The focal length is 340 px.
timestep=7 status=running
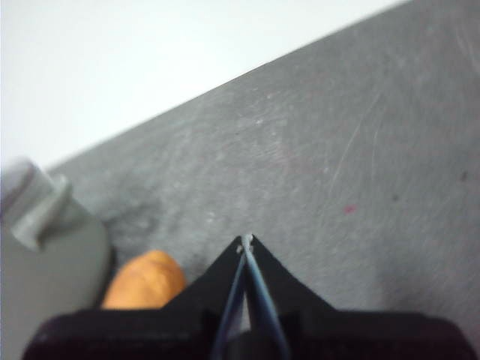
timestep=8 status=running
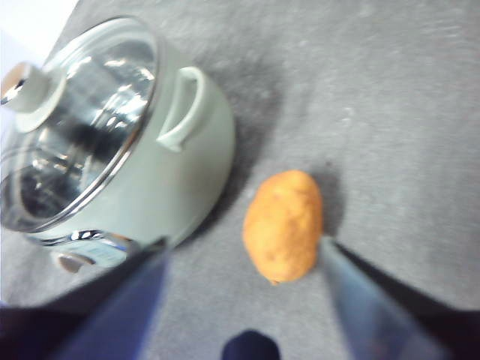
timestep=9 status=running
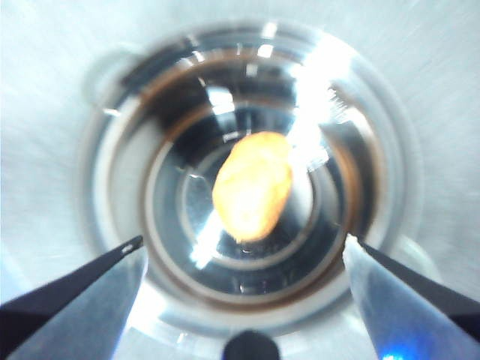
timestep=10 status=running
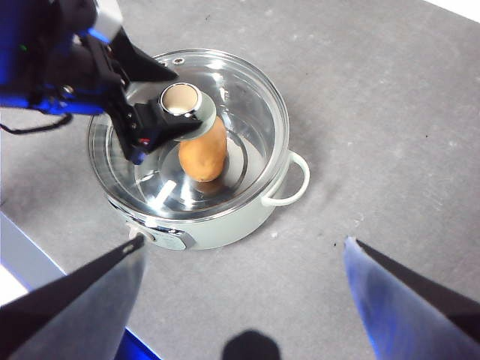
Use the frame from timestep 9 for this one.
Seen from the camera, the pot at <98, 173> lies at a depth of ten inches.
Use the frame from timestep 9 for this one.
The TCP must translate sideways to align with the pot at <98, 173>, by four inches left.
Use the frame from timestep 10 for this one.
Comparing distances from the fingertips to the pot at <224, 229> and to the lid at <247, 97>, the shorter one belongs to the pot.
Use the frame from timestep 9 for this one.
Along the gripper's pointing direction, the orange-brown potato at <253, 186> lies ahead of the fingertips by five inches.
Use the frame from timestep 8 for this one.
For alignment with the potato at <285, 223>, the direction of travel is right.
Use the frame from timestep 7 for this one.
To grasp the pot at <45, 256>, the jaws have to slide left.
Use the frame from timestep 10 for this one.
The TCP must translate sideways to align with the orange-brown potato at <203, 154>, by two inches left.
